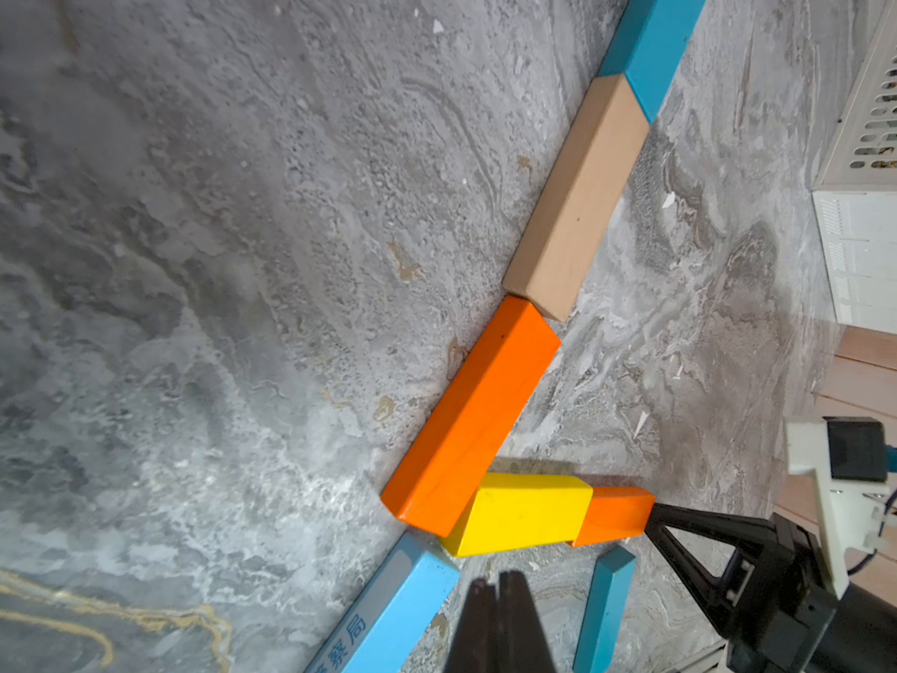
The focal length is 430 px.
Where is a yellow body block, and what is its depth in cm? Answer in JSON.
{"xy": [527, 510], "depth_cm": 19.8}
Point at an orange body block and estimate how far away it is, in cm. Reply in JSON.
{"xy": [434, 484], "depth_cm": 15.7}
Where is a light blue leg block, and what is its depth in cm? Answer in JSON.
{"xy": [362, 656], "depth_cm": 15.6}
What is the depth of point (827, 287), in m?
0.526
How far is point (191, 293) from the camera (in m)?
0.105
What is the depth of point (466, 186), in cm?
15.0
